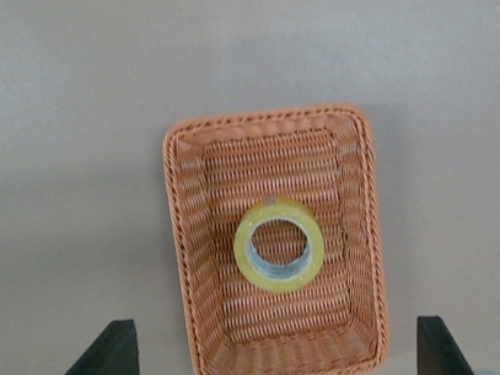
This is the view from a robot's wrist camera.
If you need the longer item, which of the basket @ [254, 338] or the tape should you not choose? Answer in JSON.
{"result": "the tape"}

A snug case is made for the tape and another for the basket @ [254, 338]. Which case should the gripper reach for to store the tape, the smaller box or the bigger box? Answer in JSON.
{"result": "the smaller box"}

